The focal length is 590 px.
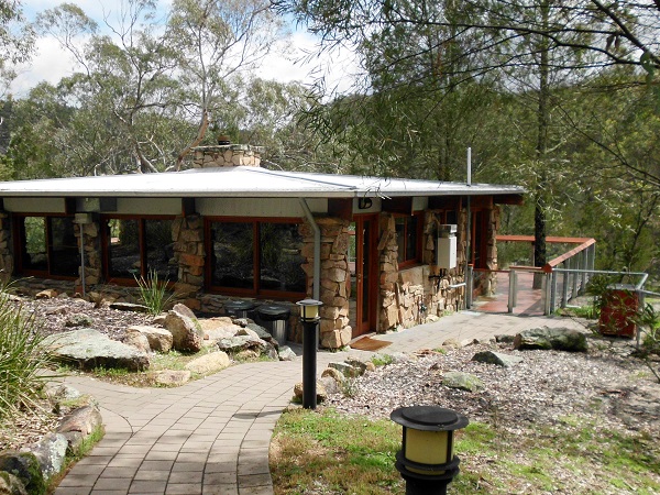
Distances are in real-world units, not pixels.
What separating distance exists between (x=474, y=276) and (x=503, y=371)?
7535 mm

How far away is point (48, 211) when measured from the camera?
1143cm

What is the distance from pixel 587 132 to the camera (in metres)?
7.31

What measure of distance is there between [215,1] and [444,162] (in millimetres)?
12362

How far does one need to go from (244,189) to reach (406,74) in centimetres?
383

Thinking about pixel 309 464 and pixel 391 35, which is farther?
pixel 391 35

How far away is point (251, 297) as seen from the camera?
31.5ft

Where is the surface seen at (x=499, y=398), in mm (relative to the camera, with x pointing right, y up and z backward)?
(1578, -1409, -5586)

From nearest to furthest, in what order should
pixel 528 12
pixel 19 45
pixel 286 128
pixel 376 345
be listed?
pixel 528 12, pixel 376 345, pixel 19 45, pixel 286 128

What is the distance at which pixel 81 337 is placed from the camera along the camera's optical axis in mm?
6466

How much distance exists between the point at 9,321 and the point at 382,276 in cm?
642

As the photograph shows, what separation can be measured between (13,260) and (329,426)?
9.88 m

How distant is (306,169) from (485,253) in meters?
12.1

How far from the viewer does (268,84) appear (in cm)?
2592

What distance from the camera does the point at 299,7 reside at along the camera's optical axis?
469cm

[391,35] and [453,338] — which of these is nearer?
[391,35]

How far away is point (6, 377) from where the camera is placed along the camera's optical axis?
388cm

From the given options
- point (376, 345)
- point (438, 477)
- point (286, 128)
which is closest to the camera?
point (438, 477)

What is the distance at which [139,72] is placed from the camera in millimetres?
24439

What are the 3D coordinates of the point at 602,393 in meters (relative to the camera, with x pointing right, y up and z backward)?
(2.61, -1.40, -5.82)

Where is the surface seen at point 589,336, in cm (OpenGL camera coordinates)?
(381, -131, -891)

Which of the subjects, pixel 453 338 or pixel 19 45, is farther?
pixel 19 45

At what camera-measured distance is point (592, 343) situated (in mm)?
8211
